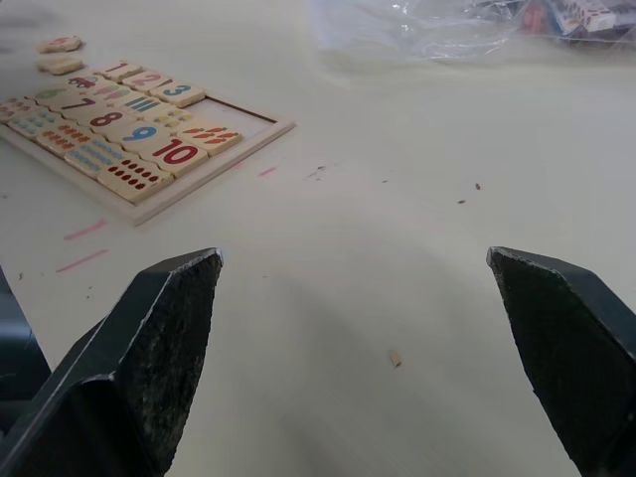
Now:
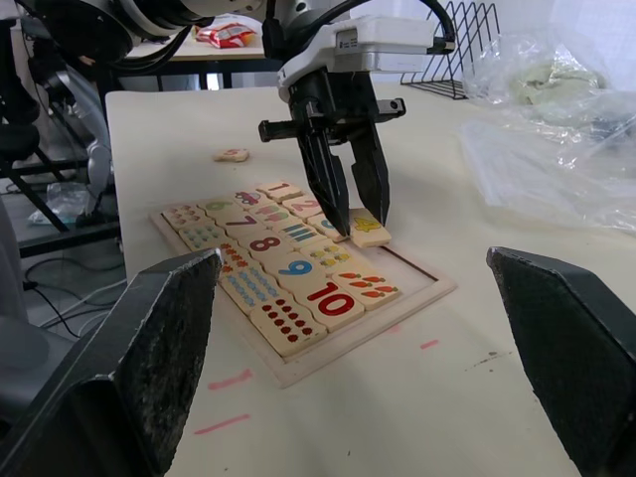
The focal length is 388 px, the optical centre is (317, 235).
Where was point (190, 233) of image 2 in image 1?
[21, 122]
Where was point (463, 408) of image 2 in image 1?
[293, 207]
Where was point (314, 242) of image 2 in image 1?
[158, 110]
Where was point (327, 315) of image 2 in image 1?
[172, 164]
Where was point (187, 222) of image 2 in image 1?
[15, 113]
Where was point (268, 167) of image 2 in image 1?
[105, 51]
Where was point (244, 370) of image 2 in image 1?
[98, 220]
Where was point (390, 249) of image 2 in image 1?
[232, 105]
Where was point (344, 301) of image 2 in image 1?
[188, 151]
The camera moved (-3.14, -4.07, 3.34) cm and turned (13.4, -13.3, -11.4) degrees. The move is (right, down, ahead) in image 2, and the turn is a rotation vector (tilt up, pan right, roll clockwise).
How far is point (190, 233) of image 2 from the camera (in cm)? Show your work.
In image 1: (21, 122)
Lens distortion: small
Corrected for the turn = (21, 122) rotated by (-13.4, 13.3, 11.4) degrees = (168, 185)
Disparity in y = 185 - 233 = -48 px
Pixels from centre = 185 - 235 = -50 px
Depth = (focal length * move down - pixels from centre * move ahead) / disparity = (388 * (-4.07) - (-50) * 3.34) / (-48) = (-1579.16 - (-167)) / (-48) = -1412.16 / (-48) = 29.4 cm
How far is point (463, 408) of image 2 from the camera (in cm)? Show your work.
In image 1: (293, 207)
Lens distortion: small
Corrected for the turn = (293, 207) rotated by (-13.4, 13.3, 11.4) degrees = (381, 303)
Disparity in y = 303 - 408 = -105 px
Pixels from centre = 303 - 235 = 68 px
Depth = (focal length * move down - pixels from centre * move ahead) / disparity = (388 * (-4.07) - 68 * 3.34) / (-105) = (-1579.16 - 227.12) / (-105) = -1806.28 / (-105) = 17.2 cm
